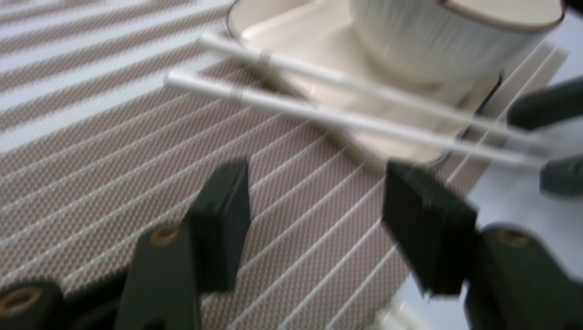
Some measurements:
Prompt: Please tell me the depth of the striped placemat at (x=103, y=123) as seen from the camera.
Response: 0.140 meters

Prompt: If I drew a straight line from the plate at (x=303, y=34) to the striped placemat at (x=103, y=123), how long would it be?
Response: 0.137 meters

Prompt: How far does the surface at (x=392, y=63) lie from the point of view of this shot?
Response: 0.173 meters

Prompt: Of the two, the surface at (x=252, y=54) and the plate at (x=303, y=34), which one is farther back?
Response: the plate at (x=303, y=34)

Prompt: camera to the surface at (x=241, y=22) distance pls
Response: 0.188 meters

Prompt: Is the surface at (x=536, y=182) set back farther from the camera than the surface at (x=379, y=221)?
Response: yes

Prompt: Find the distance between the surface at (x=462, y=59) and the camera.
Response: 0.148 meters

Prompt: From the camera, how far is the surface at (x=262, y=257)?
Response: 0.123 meters

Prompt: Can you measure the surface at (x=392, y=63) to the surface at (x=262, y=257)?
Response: 0.131 meters

